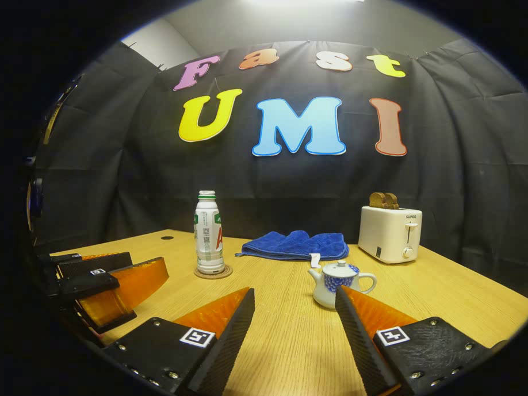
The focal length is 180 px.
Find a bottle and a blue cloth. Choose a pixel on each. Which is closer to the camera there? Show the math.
Bottle: at (209, 229), depth ~ 36.1 cm
Blue cloth: at (275, 246), depth ~ 54.7 cm
Depths: 36.1 < 54.7
Closer to the camera: bottle
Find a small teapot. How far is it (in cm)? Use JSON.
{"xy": [341, 275], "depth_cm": 24.6}
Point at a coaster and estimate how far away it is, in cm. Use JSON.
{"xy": [226, 272], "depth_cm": 39.2}
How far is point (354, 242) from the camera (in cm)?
68.3
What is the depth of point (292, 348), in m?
0.161
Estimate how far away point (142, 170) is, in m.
0.715
